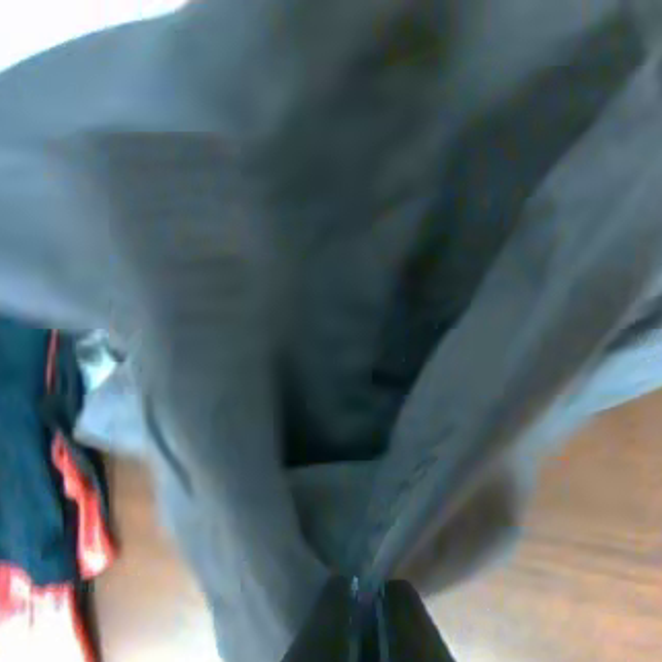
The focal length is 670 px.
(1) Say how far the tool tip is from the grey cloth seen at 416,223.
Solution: 11.2 in.
